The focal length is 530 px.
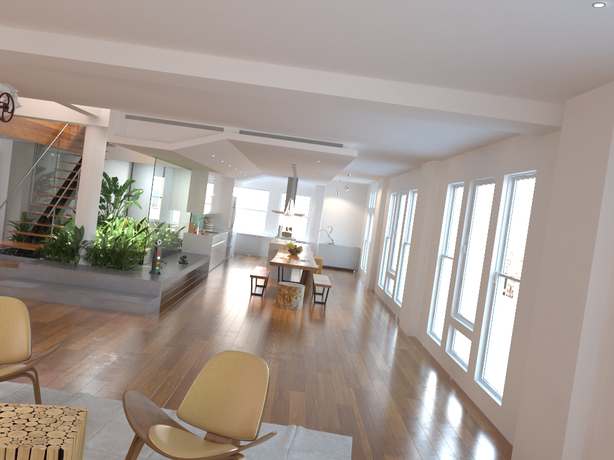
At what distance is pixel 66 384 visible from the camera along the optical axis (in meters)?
4.43

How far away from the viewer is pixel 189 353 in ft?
18.9

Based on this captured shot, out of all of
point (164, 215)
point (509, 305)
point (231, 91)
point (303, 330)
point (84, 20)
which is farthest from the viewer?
point (164, 215)

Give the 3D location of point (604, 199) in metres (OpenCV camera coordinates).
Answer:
(1.88, -0.19, 3.36)

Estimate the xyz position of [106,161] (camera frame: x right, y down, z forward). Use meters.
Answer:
(-4.79, -1.64, 12.70)

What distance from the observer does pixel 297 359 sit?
6.07 metres

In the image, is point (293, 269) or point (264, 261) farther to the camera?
point (264, 261)

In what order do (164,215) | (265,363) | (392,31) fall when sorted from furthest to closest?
1. (164,215)
2. (265,363)
3. (392,31)

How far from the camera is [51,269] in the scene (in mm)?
7805

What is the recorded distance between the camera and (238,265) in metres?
14.0

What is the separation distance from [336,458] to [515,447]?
4.74 feet

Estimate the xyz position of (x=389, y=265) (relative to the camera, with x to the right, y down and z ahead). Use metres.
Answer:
(1.75, 0.74, 11.26)

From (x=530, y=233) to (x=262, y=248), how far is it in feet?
43.0

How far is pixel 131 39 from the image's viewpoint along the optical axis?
3.97 meters

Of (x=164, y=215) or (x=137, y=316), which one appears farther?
(x=164, y=215)

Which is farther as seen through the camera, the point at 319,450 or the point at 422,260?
the point at 422,260

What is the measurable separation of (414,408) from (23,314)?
3.47m

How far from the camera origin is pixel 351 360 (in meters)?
6.35

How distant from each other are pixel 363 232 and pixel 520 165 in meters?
11.2

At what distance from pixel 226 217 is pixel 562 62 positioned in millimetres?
12047

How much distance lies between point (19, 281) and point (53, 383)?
376 centimetres

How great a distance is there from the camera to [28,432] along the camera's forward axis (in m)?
2.49

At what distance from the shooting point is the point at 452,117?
14.3 ft
